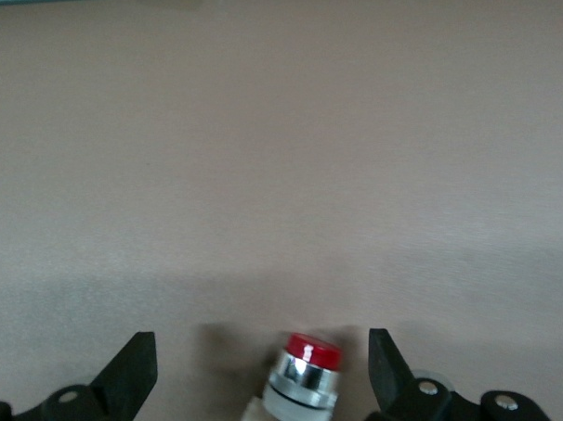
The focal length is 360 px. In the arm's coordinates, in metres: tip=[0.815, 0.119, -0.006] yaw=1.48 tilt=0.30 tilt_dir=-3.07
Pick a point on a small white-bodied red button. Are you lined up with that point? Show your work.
Small white-bodied red button: at (304, 378)
Where the gripper would land: (264, 337)
Error right in the image ≈ 0.018 m
Error up in the image ≈ -0.012 m
Image right, in the arm's axes = (cos(yaw), sin(yaw)) = (cos(1.48), sin(1.48)) = (0.091, 0.996)
Image up, in the arm's axes = (-sin(yaw), cos(yaw)) = (-0.996, 0.091)
Move = error right * image right + error up * image up = 0.018 * (0.091, 0.996) + (-0.012) * (-0.996, 0.091) = (0.014, 0.017) m
Goal = tip + move = (0.815, 0.119) + (0.014, 0.017) = (0.829, 0.136) m
Distance to move = sqrt(0.014^2 + 0.017^2) = 0.022 m
Lined up (within 0.02 m)? 0.022 >= 0.02, so no
